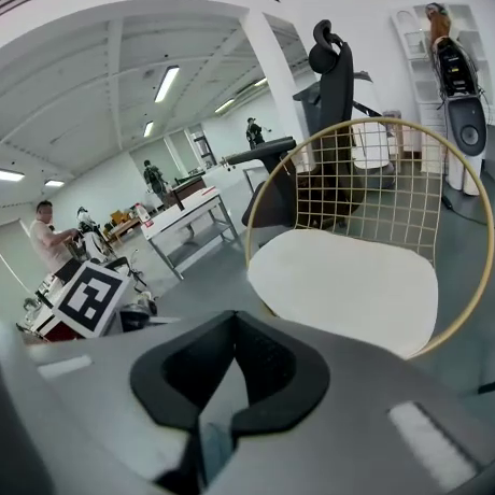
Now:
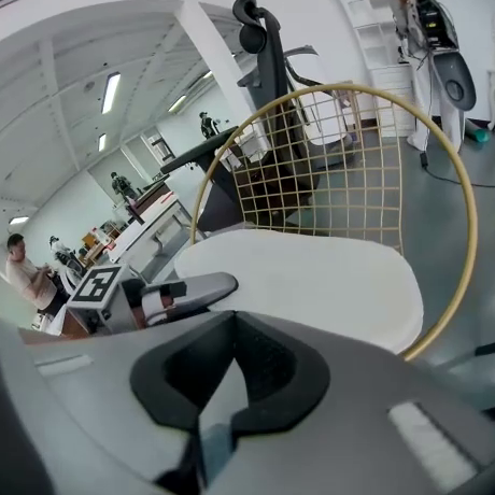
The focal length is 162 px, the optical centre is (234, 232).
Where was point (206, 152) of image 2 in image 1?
[271, 153]
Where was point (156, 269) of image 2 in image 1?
[184, 255]
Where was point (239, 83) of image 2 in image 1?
[295, 97]
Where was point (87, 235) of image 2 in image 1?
[116, 212]
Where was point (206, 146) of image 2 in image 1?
[274, 148]
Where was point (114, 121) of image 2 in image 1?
[163, 111]
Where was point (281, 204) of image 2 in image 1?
[333, 212]
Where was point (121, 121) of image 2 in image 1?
[169, 112]
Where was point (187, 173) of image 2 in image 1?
[223, 173]
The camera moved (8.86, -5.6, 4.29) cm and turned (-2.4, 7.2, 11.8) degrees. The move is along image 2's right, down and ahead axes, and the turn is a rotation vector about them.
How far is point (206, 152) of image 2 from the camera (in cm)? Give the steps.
Match in image 1: (271, 153)
Lens distortion: too large to triangulate
Depth by eye ≈ 41.9 cm
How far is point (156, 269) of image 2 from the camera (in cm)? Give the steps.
Match in image 1: (184, 255)
Lens distortion: too large to triangulate
Depth by eye ≈ 124.4 cm
